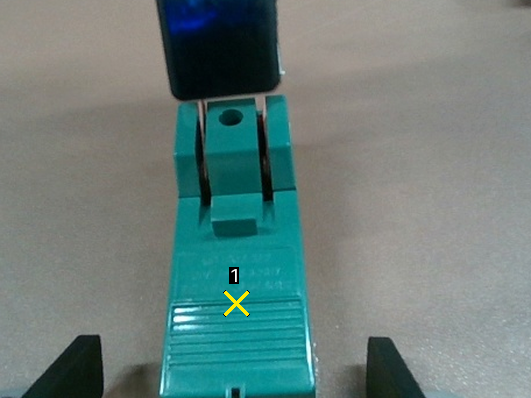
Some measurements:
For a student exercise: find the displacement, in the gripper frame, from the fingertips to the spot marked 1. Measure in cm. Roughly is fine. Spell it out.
right by zero centimetres; up by three centimetres; back by three centimetres
